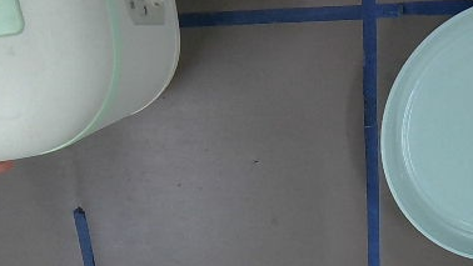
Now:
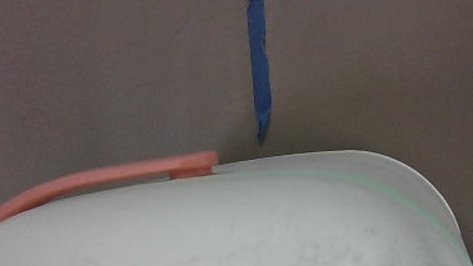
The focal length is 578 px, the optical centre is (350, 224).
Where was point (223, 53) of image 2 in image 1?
out of view
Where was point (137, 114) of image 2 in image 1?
out of view
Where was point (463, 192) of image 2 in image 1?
out of view
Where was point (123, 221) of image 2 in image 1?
out of view
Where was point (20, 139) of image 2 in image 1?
out of view
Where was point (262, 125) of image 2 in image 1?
out of view
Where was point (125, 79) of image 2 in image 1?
out of view
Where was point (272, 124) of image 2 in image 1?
out of view
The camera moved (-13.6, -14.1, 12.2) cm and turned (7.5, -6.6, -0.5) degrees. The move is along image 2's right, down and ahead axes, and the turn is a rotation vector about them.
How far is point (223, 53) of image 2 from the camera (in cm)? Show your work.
In image 1: out of view, so can't triangulate
Depth ≈ 32.6 cm
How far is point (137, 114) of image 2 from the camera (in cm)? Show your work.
In image 1: out of view, so can't triangulate
Depth ≈ 34.0 cm
